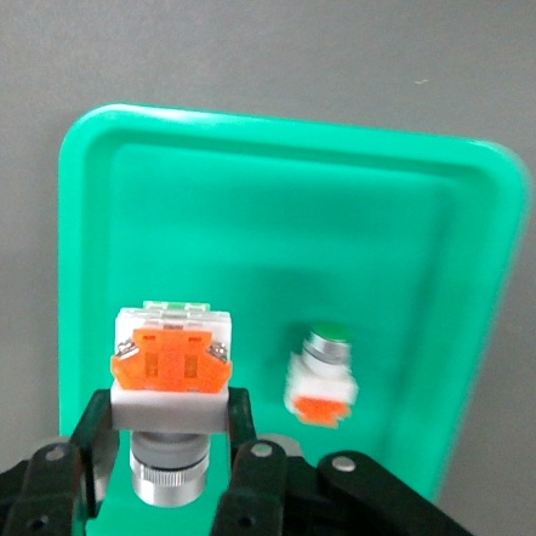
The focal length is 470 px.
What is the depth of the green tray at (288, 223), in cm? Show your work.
Physical size: about 26.3 cm
Edges: (58, 249), (491, 325)
Size in pixels = sqrt((491 - 58)^2 + (325 - 249)^2) = 440 px
Distance = focal length * physical size / size in pixels = 470 * 26.3 / 440 = 28.1 cm
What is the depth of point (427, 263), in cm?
29.9
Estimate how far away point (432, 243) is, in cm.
29.4
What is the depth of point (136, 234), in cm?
30.3
